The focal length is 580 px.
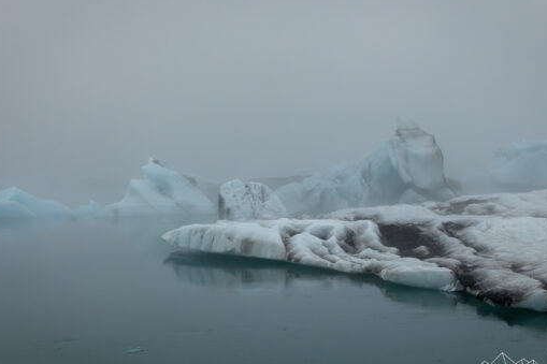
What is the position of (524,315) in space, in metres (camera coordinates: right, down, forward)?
(3.98, 2.11, 9.22)

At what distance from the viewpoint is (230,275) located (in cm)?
1367

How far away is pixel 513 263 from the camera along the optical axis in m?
10.9

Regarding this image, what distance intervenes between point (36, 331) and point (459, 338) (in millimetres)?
6440

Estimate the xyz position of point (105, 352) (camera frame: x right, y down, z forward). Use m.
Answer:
(-2.30, 2.35, 7.99)

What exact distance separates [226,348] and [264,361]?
796 millimetres

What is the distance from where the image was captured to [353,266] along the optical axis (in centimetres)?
1270

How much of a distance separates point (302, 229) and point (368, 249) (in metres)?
2.09

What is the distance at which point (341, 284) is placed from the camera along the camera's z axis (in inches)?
478

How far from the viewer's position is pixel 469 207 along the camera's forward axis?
52.5 feet

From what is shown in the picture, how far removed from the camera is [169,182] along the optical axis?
93.7ft

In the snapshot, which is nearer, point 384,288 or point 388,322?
point 388,322

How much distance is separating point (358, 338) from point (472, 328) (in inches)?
70.0

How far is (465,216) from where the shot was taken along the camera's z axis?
1455cm

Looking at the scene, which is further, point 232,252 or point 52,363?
point 232,252

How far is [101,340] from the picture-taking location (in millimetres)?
8518

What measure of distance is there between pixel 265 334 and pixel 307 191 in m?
18.3

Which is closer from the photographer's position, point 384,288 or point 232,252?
point 384,288

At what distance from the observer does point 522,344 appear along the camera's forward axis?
26.1ft

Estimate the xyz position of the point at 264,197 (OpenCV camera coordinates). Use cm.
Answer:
(-32, 56, 2161)

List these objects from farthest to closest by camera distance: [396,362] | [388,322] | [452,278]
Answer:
1. [452,278]
2. [388,322]
3. [396,362]

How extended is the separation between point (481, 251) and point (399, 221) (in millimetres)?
2925

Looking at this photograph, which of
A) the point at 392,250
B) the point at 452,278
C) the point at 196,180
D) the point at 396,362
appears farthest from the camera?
the point at 196,180
